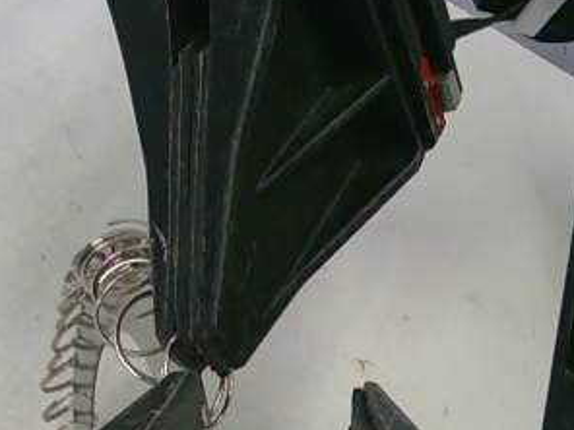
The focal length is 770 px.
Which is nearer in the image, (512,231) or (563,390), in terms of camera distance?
(563,390)

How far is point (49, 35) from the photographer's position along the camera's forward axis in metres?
0.465

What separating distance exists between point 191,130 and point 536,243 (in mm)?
400

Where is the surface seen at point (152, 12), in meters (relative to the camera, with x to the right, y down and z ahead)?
(-0.029, -0.043, 0.170)

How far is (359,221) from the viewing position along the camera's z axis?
0.181 meters

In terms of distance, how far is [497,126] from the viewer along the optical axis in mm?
591

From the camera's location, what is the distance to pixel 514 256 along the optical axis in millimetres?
494

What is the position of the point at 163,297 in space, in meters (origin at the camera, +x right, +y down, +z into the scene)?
(-0.025, 0.017, 0.157)

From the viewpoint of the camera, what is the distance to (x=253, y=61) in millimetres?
153

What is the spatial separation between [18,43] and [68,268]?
0.160 m

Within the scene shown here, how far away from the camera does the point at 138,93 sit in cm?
17.1

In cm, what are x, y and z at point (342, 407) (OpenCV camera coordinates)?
(2.7, 9.4, 36.5)

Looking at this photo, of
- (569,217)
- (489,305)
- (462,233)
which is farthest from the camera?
(569,217)

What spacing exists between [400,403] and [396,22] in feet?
0.813

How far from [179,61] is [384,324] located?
274mm

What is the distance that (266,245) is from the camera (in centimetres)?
16.0

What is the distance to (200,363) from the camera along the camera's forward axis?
0.507 ft

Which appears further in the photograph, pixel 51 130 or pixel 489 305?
pixel 489 305

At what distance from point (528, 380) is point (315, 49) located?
1.023ft

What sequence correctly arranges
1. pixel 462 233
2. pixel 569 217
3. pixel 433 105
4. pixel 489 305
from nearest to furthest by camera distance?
pixel 433 105 → pixel 489 305 → pixel 462 233 → pixel 569 217

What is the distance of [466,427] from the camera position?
15.18 inches

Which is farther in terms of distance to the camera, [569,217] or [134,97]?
[569,217]

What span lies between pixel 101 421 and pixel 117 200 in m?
0.127
